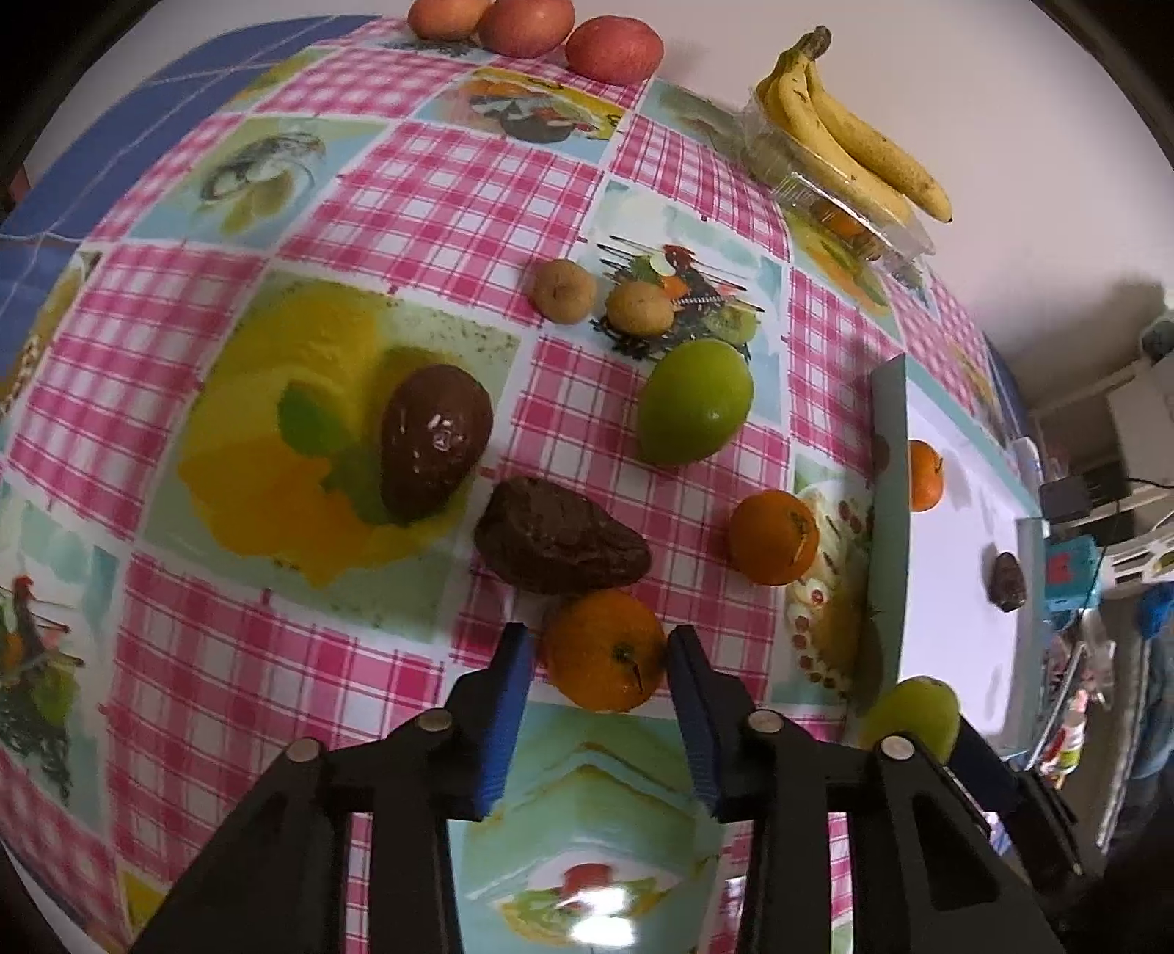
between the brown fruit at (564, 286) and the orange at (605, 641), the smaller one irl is the brown fruit.
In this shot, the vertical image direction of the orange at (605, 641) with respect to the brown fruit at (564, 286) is down.
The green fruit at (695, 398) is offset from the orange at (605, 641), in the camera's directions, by 3.0 cm right, 7.2 cm up and 2.8 cm forward.
